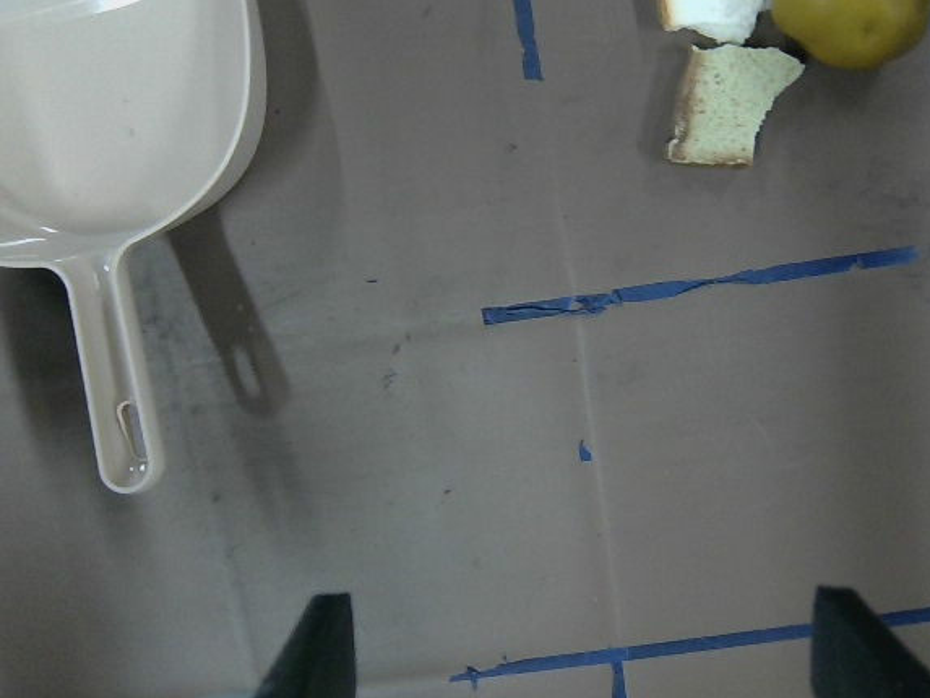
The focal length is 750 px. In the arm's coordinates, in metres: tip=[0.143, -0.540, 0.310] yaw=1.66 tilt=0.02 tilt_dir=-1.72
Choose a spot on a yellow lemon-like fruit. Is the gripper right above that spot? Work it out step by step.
Yellow lemon-like fruit: at (856, 4)
Where the gripper would land: (551, 374)
Error right in the image ~ 0.160 m
Error up in the image ~ 0.198 m
Image right, in the arm's axes = (cos(yaw), sin(yaw)) = (cos(1.66), sin(1.66)) = (-0.089, 0.996)
Image up, in the arm's axes = (-sin(yaw), cos(yaw)) = (-0.996, -0.089)
Move = error right * image right + error up * image up = 0.160 * (-0.089, 0.996) + 0.198 * (-0.996, -0.089) = (-0.211, 0.142) m
Target = tip + move = (0.143, -0.540) + (-0.211, 0.142) = (-0.068, -0.398) m
Distance to move = sqrt((-0.211)**2 + 0.142**2) = 0.254 m
Lined up (within 0.02 m)? 0.254 >= 0.02, so no
